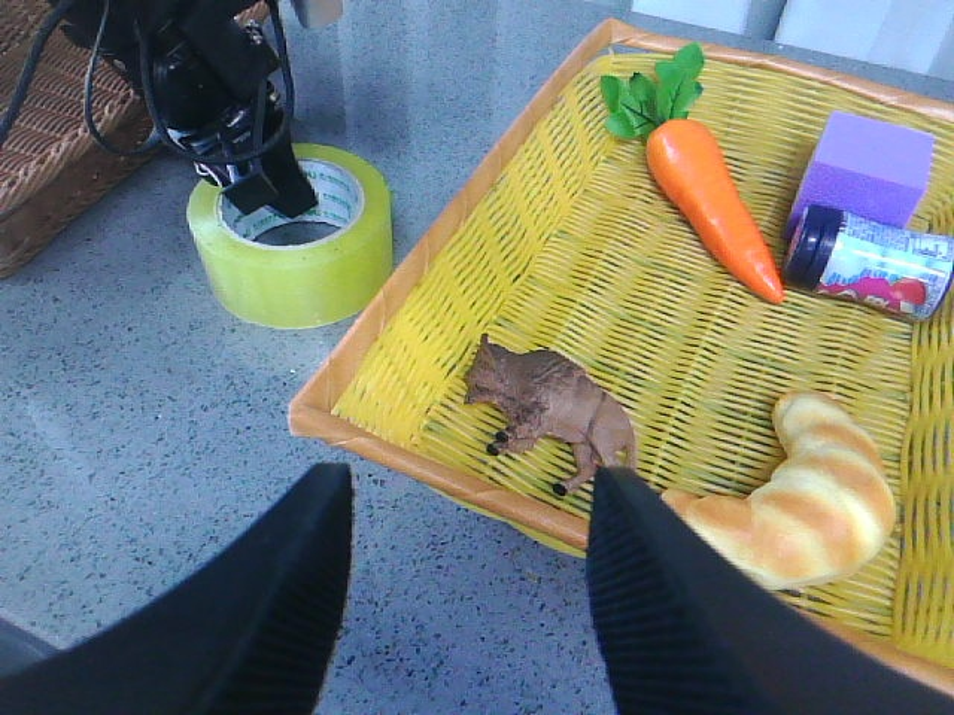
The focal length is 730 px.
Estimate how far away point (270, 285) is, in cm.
39.0
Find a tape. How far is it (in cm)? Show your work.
Location: (313, 283)
Endpoints: (206, 273), (389, 206)
Apparent size = sqrt((389 - 206)**2 + (273 - 206)**2) = 195 px
Actual size ~ 10.7 cm
Depth = focal length * actual size / apparent size = 730 * 10.7 / 195 = 40.1 cm
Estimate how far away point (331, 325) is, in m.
0.42
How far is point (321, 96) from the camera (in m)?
0.56
